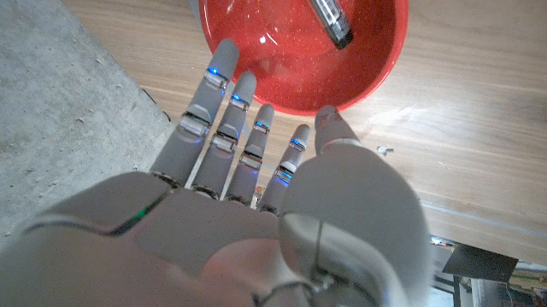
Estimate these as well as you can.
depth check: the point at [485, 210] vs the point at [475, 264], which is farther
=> The point at [475, 264]
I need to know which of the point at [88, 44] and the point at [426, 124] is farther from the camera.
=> The point at [88, 44]
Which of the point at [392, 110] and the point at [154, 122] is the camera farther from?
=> The point at [154, 122]
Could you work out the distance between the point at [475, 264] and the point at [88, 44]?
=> ~53.7 in
